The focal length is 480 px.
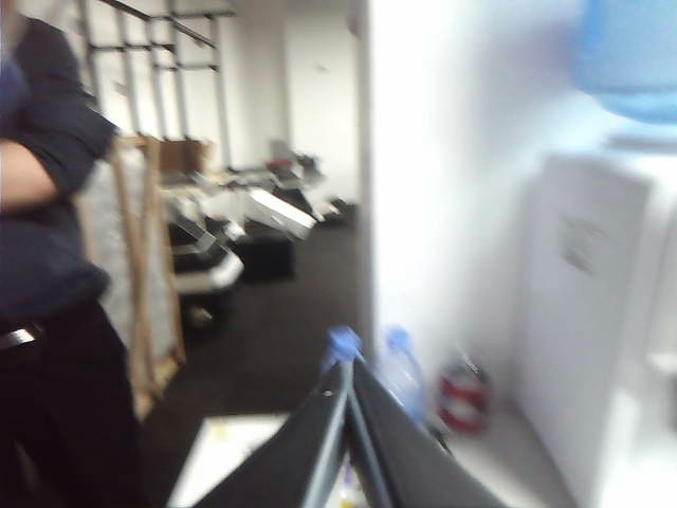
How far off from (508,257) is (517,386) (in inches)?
8.07

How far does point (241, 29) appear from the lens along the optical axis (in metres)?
4.894

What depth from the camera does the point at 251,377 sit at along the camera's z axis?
237.0 centimetres

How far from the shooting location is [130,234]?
6.737ft

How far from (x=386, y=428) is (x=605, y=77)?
1.535 ft

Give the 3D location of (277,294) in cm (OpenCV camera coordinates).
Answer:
(-49.2, 27.4, 334.9)

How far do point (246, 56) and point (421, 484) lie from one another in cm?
542.8

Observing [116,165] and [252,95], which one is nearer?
[116,165]

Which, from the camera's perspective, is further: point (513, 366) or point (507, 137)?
point (513, 366)

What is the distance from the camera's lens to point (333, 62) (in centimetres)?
504.9

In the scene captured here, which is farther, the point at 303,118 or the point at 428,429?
the point at 303,118

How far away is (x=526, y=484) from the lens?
1.917 ft

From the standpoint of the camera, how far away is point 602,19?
435mm

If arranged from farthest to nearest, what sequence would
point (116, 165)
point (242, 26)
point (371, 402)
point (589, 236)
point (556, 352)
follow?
point (242, 26)
point (116, 165)
point (556, 352)
point (589, 236)
point (371, 402)

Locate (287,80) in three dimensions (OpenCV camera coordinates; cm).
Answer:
(-63.7, -183.1, 504.6)

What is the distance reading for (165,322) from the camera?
240.0 centimetres

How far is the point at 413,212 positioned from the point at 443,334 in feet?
0.625

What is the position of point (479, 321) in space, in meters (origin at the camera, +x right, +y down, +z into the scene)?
(0.190, 0.095, 0.691)

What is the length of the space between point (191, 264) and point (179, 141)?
1063mm

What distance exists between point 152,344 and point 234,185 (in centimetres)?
188.3

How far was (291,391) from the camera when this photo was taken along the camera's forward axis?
2.244 meters

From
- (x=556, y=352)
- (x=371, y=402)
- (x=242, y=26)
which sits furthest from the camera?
(x=242, y=26)

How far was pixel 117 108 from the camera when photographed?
335.8 cm
